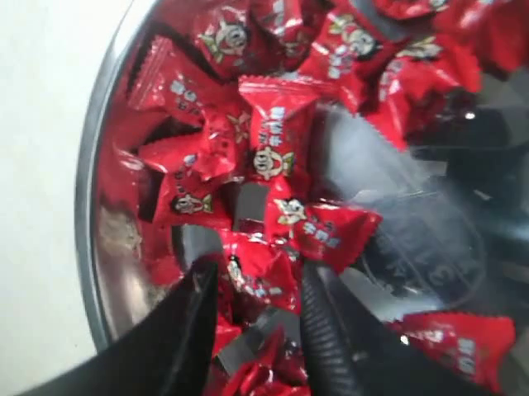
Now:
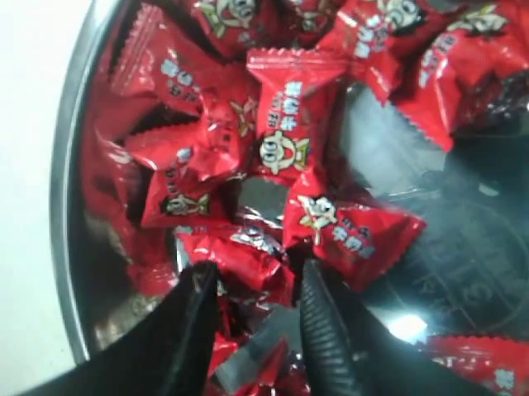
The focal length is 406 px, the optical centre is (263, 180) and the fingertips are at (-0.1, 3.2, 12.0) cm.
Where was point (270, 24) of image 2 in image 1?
[259, 51]
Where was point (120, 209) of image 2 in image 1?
[133, 210]
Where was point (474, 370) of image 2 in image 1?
[441, 341]
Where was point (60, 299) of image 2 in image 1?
[83, 293]
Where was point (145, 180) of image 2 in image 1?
[156, 183]
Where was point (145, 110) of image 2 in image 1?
[156, 122]
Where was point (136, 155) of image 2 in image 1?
[149, 161]
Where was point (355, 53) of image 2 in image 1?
[328, 75]
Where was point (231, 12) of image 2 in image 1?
[227, 43]
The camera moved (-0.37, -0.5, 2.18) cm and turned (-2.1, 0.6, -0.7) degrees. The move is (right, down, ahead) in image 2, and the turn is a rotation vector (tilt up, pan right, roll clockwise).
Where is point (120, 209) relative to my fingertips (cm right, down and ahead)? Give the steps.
Match in image 1: (133, 210)
Lens distortion: small
Corrected for the turn = (133, 210) rotated by (2.1, -0.6, 0.7) degrees = (128, 194)
Parallax in y = 194 − 209 = -15 px
Pixels from centre = 194 − 180 = 14 px
Depth = (focal length × move down − pixels from centre × move ahead) / parallax = (406 × (-0.5) − 14 × 2.18) / (-15) = (-203 − 30.52) / (-15) = -233.52 / (-15) = 15.6 cm
Right of the camera = (x − centre x) × depth / focal length = (120 − 263) × 15.6 / 406 = -5.5 cm
Down from the camera = (y − centre y) × depth / focal length = (209 − 180) × 15.6 / 406 = 1.1 cm
Offset = (right, down, depth) − fingertips = (-5.5, 1.1, 15.6) − (-0.1, 3.2, 12.0) = (-5.4, -2.1, 3.6) cm
Between the fingers? no
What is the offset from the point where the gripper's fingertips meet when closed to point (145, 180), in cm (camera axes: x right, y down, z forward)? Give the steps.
Match in image 1: (156, 183)
Lens distortion: small
Corrected for the turn = (156, 183) rotated by (2.1, -0.6, 0.7) degrees = (151, 167)
Parallax in y = 167 − 180 = -13 px
Pixels from centre = 167 − 180 = -13 px
Depth = (focal length × move down − pixels from centre × move ahead) / parallax = (406 × (-0.5) − (-13) × 2.18) / (-13) = (-203 − (-28.34)) / (-13) = -174.66 / (-13) = 13.4 cm
Right of the camera = (x − centre x) × depth / focal length = (145 − 263) × 13.4 / 406 = -3.9 cm
Down from the camera = (y − centre y) × depth / focal length = (180 − 180) × 13.4 / 406 = 0.0 cm
Offset = (right, down, depth) − fingertips = (-3.9, 0.0, 13.4) − (-0.1, 3.2, 12.0) = (-3.8, -3.2, 1.4) cm
Between the fingers? no
